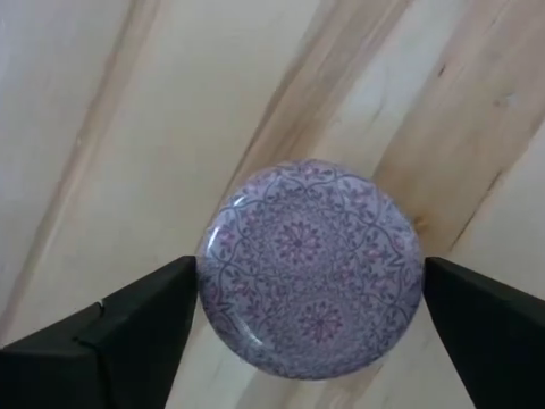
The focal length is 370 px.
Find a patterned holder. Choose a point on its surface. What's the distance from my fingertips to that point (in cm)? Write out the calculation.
Where the fingertips would meet: pixel (313, 272), depth ~ 11.0 cm
Patterned holder: pixel (310, 261), depth ~ 9.3 cm
Forward = object depth - fingertip depth = 9.3 - 11.0 = -1.7 cm
Right of the fingertips ~ -0.2 cm
Down from the fingertips ~ -0.6 cm
Total distance = sqrt(forward**2 + right**2 + down**2) = sqrt((-1.7)**2 + (-0.2)**2 + (-0.6)**2) = 1.8 cm
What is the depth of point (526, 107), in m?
0.129
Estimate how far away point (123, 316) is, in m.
0.068
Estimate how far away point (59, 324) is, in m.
0.066
